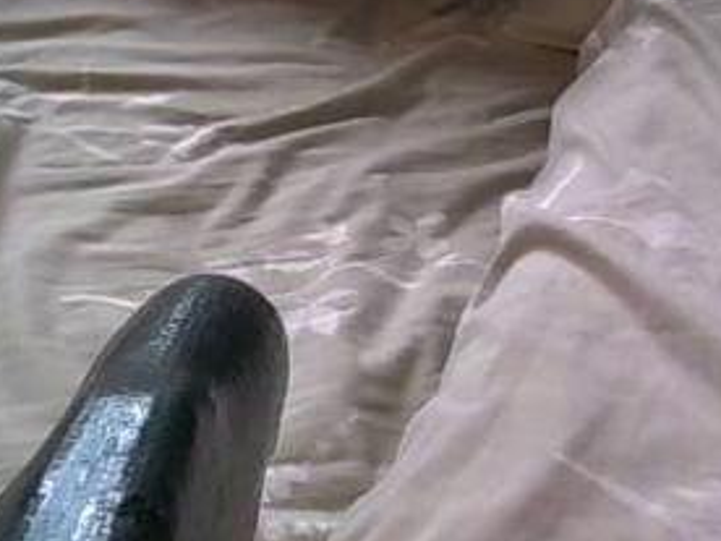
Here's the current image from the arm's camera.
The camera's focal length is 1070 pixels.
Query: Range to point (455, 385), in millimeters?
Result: 429 millimeters
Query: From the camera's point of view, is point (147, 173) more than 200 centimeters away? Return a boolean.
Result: false
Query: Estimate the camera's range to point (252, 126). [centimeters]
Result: 71 centimeters
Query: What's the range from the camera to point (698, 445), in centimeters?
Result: 37 centimeters
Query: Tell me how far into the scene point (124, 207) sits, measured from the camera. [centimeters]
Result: 66 centimeters
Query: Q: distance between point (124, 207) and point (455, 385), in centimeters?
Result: 30 centimeters
